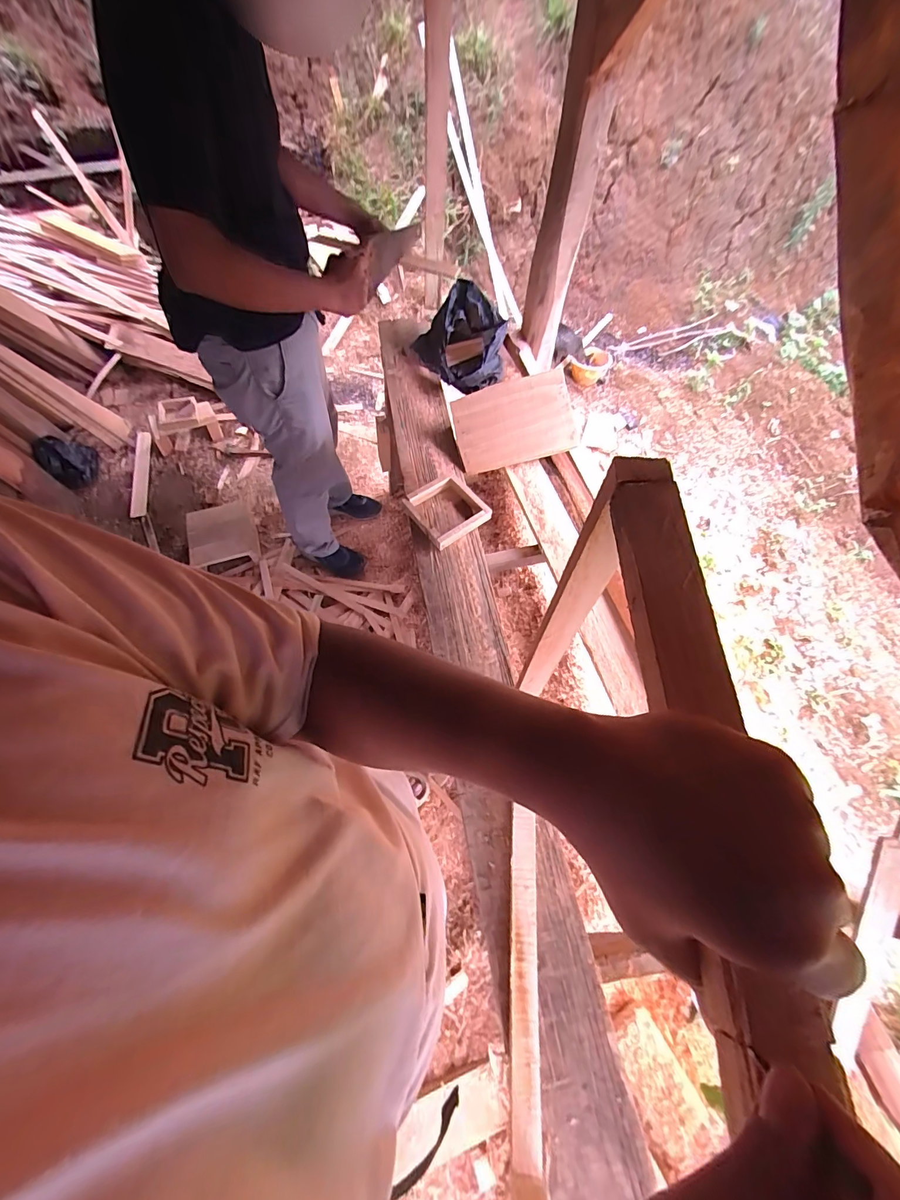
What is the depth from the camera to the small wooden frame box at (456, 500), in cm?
102.6
